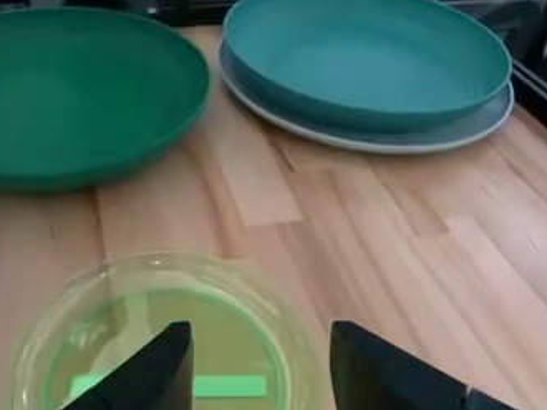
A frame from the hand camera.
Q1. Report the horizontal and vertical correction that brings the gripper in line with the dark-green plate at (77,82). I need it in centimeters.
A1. 13.2 to the left and 2.8 up

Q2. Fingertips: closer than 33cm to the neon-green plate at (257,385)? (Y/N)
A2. Y

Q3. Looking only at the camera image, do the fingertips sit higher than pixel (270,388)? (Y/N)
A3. Y

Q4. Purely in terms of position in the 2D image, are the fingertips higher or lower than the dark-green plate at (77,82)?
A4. lower

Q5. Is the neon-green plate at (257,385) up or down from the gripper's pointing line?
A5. down

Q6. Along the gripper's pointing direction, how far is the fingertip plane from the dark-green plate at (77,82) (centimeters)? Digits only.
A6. 38.3

